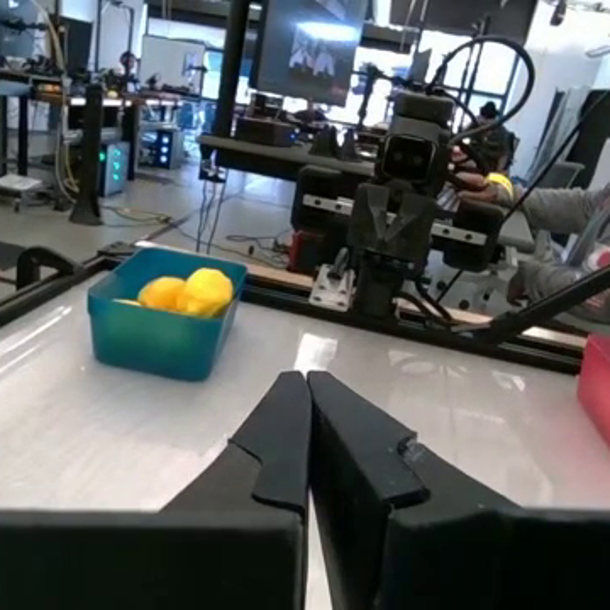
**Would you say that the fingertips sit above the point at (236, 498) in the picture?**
Yes.

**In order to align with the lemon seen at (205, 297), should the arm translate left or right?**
Pretty sure it's left.

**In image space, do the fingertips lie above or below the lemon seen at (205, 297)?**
In the image, the fingertips are below the lemon seen at (205, 297).

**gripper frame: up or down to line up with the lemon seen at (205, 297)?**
It's down.

